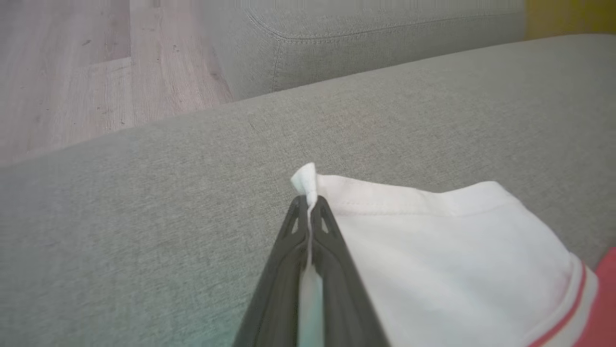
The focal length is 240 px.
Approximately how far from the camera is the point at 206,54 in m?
0.772

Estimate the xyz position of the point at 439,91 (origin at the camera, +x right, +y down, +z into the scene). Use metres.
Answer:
(0.111, -0.077, 0.195)

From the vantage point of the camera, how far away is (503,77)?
0.692ft

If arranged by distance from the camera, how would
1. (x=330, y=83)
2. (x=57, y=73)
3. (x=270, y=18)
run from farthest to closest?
1. (x=57, y=73)
2. (x=270, y=18)
3. (x=330, y=83)

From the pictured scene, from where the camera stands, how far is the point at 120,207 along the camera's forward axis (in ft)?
0.423

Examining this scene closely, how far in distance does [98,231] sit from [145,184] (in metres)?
0.033

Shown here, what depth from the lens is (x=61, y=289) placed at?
0.105 m

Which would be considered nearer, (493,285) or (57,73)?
(493,285)

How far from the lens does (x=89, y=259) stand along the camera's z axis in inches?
4.44

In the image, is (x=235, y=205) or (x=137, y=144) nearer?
(x=235, y=205)

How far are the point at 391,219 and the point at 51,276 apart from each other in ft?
0.565

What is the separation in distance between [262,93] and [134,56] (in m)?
0.704

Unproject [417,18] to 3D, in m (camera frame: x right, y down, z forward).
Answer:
(0.157, -0.235, 0.327)

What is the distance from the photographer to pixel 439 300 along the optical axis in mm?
101

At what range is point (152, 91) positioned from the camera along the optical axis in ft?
2.228

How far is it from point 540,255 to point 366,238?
8.8cm

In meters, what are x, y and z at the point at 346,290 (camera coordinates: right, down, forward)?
(0.010, 0.028, 0.061)

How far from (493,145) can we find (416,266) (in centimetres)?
11.2

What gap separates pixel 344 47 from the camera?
30.7cm

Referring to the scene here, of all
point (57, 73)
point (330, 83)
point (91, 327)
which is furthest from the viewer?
point (57, 73)

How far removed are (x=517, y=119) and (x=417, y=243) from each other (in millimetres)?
145

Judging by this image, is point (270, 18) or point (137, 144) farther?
point (270, 18)

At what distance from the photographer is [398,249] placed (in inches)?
4.49
